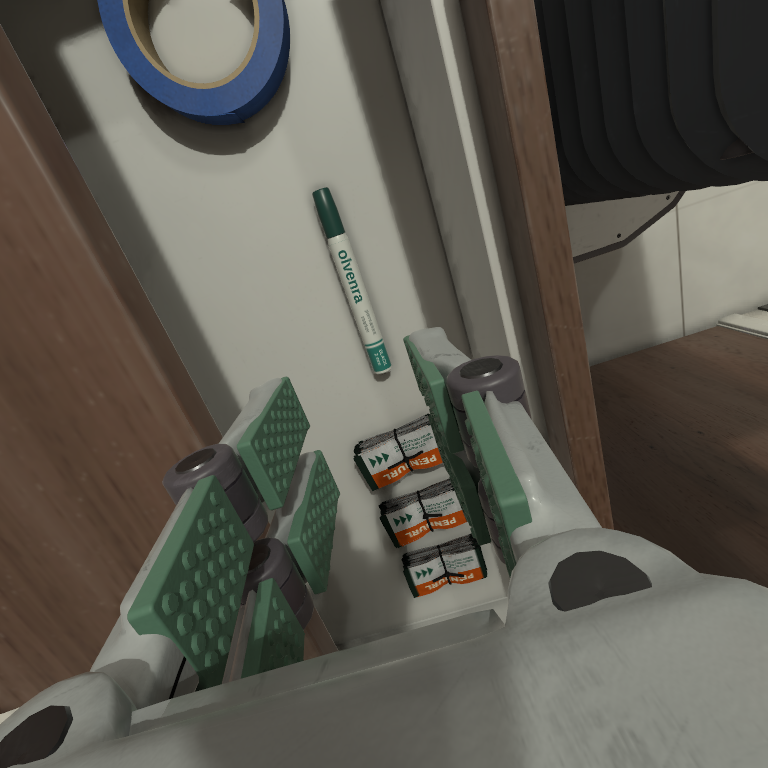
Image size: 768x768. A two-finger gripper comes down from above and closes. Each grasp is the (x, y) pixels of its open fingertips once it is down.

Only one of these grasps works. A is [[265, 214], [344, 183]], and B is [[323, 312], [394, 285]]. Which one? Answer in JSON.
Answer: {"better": "B", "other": "off_balance"}

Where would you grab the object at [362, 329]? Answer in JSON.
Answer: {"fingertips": [[332, 293], [376, 278]]}

